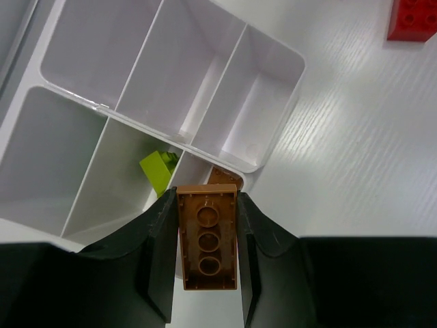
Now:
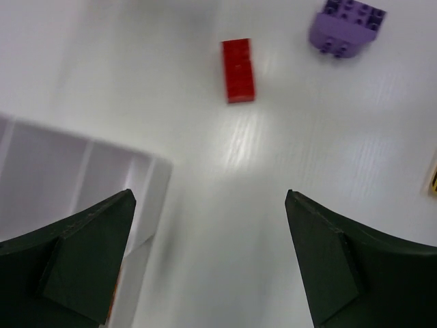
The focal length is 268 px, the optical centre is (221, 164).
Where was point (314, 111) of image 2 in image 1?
out of view
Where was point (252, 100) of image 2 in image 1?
[424, 41]
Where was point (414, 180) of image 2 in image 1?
out of view
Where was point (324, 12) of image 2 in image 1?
out of view
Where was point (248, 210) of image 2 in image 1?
[381, 170]
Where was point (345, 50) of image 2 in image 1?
out of view
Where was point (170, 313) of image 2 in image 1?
hidden
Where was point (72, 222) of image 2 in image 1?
on the gripper
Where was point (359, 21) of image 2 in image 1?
out of view
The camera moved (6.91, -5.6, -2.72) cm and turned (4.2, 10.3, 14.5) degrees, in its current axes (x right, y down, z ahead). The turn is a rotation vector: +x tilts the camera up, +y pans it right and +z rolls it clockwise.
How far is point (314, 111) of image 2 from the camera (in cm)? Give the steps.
In image 1: out of view, so can't triangulate
Depth ≈ 29.0 cm
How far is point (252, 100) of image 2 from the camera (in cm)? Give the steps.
In image 1: (424, 41)
Lens distortion: small
Corrected for the turn = (424, 41) rotated by (-4.2, -10.3, -14.5) degrees = (323, 39)
Parallax in x = 323 − 252 = 71 px
Pixels from centre = 323 − 221 = 102 px
Depth = (focal length × move right − pixels from centre × move ahead) ÷ parallax = (268 × 6.91 − 102 × (-2.72)) ÷ 71 = (1851.88 − (-277.44)) ÷ 71 = 2129.32 ÷ 71 = 30.0 cm
